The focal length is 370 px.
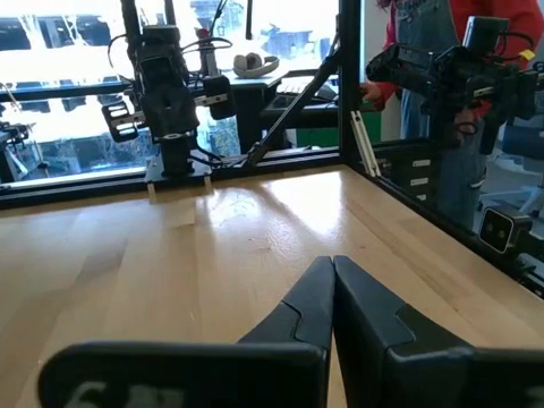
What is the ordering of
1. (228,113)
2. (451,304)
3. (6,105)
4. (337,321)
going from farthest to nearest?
(6,105) → (228,113) → (451,304) → (337,321)

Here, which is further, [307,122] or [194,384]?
[307,122]

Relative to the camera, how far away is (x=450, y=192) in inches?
34.76

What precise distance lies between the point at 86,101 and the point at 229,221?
296.9 cm

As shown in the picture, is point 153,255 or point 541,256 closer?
point 541,256

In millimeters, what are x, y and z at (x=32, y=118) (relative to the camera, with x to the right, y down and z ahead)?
(-1867, -668, 2972)

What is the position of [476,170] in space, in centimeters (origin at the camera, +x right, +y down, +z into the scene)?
(50.7, -8.3, 87.5)

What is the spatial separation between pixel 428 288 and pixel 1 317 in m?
0.447

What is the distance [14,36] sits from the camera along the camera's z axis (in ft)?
9.268

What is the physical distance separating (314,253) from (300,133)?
2.513 feet

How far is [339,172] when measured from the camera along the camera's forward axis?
2.460ft

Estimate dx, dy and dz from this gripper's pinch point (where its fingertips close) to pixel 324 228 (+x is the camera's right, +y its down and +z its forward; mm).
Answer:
(59, 15, 416)

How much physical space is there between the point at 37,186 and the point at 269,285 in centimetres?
58.7

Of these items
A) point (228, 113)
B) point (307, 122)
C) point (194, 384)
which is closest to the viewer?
point (194, 384)

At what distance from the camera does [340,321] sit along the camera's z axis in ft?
0.284

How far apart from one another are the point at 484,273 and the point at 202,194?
0.482 meters

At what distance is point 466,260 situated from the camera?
42.1 cm

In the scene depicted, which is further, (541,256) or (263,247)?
(263,247)

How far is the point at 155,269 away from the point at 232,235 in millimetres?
117

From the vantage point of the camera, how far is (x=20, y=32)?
2826mm

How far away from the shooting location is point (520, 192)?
2.346 m

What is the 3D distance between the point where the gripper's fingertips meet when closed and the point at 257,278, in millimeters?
321

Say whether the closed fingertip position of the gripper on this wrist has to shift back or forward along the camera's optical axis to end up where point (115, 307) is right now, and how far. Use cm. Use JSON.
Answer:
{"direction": "forward", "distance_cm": 28.4}

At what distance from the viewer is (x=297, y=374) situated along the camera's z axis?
35mm

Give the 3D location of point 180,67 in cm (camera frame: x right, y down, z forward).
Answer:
(-13.6, -20.5, 56.0)

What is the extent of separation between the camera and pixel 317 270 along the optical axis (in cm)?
9.3

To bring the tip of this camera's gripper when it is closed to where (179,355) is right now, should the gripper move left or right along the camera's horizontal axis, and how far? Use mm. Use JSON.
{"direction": "left", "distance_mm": 26}
